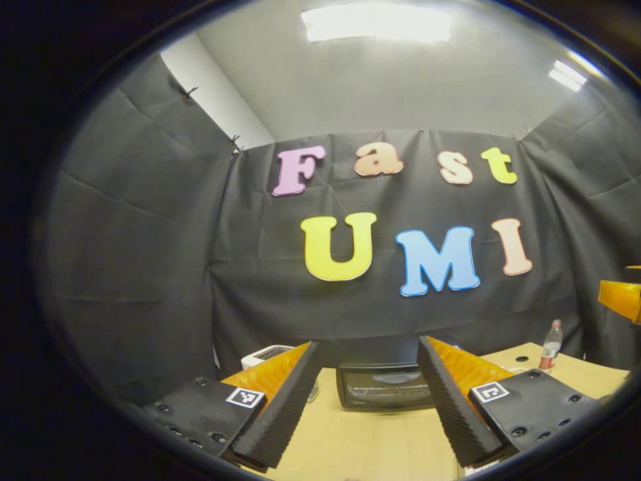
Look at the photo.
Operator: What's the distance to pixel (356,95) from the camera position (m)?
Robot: Depth: 2.034 m.
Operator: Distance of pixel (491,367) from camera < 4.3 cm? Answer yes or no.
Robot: no
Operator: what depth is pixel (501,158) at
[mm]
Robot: It's roughly 880 mm from the lens.
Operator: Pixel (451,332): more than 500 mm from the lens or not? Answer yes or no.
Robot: yes
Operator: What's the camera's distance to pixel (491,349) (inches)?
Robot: Its depth is about 23.2 in.
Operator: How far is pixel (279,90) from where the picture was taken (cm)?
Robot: It's roughly 207.6 cm from the lens.
